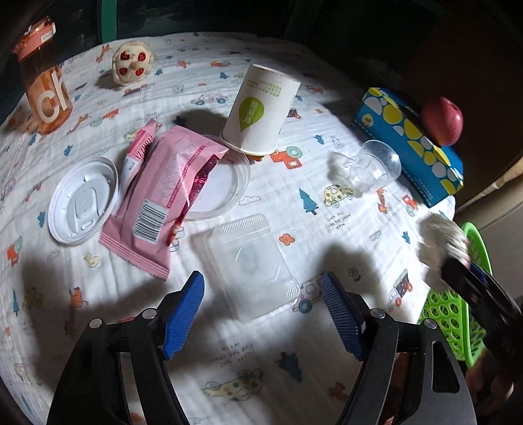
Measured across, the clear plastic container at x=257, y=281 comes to 5.6 cm.
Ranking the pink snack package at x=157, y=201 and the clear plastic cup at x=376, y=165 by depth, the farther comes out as the clear plastic cup.
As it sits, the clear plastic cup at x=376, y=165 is 5.6 cm tall.
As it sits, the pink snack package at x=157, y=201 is 4.9 cm tall.
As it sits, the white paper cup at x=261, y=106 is 9.2 cm tall.
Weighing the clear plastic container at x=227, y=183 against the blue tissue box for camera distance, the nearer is the clear plastic container.
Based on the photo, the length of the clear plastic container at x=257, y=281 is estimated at 8.6 cm.
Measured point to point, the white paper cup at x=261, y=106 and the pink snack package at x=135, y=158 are 12.1 cm apart.
